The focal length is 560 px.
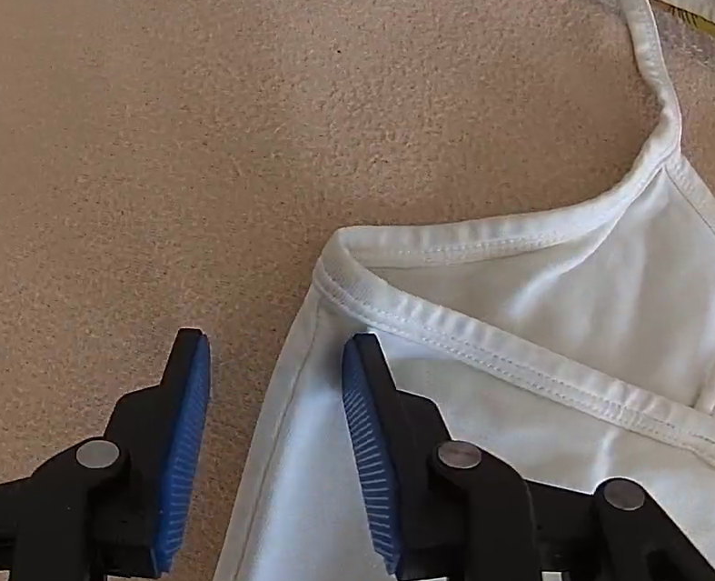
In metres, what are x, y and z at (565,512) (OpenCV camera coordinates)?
(0.032, 0.034, 0.077)

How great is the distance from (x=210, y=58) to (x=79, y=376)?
0.094 m

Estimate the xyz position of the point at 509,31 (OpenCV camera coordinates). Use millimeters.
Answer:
(47, -74, 149)

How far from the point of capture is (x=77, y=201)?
13.5 cm

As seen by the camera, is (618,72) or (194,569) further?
(618,72)

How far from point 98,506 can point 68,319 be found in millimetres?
75

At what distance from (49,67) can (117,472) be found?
5.17 inches

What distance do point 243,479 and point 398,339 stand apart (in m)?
0.047

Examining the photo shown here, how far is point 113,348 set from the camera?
5.10 inches

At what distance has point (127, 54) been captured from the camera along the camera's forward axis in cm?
14.4

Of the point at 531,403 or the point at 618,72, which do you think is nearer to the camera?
the point at 531,403

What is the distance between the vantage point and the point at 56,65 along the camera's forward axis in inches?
5.61

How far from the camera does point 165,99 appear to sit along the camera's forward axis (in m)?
0.141

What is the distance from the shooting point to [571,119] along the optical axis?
14.5 centimetres

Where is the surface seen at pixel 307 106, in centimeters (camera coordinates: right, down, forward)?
(-1.3, -4.8, 14.2)

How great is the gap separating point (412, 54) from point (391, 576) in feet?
0.437

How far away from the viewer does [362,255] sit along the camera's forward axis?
129mm

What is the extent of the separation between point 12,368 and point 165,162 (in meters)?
0.070

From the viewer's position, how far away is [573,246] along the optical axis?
13.2cm

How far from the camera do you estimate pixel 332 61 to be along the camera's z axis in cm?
14.4
